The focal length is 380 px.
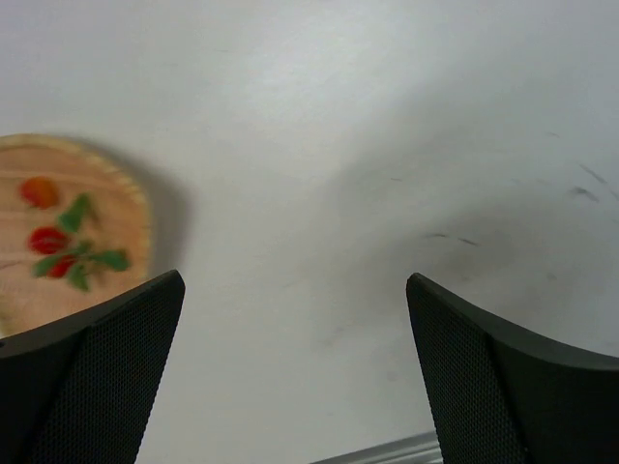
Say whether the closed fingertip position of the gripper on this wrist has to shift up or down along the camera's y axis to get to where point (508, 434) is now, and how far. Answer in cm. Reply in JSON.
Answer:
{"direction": "down", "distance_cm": 2.2}

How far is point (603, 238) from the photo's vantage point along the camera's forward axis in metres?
0.222

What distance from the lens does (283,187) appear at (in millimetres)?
269

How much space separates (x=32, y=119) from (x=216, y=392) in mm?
282

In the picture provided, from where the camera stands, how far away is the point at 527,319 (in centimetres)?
24.7

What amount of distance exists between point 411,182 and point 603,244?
118 millimetres

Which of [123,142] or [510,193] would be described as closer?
[510,193]

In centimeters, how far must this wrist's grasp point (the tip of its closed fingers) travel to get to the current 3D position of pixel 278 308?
15.6

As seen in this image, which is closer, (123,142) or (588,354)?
(588,354)

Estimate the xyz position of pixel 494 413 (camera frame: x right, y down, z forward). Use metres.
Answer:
(0.039, 0.037, 0.079)

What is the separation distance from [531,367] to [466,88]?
0.196 meters

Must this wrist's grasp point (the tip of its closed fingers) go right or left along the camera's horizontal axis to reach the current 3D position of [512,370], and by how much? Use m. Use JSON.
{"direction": "right", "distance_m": 0.045}

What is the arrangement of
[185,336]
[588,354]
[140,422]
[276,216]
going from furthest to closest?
[185,336], [276,216], [140,422], [588,354]

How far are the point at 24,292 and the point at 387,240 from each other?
328mm

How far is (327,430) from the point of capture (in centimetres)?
32.0

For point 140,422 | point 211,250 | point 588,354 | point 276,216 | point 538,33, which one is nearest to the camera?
point 588,354

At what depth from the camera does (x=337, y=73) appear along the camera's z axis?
23.7 centimetres

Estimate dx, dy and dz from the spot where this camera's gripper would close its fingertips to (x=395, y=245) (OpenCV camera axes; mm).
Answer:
(64, -12, 109)

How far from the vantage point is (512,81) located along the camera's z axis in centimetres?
21.2

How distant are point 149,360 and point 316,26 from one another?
211mm

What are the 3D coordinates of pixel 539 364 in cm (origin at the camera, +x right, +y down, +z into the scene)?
(3.9, 2.2, 6.4)

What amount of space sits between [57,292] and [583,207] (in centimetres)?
41.1

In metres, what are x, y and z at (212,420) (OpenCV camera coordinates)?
(-0.092, 0.173, 0.355)

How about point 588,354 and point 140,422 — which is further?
point 140,422

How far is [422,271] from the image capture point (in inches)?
10.16

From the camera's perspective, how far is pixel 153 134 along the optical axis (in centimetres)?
28.5

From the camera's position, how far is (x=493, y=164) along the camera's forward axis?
227 mm
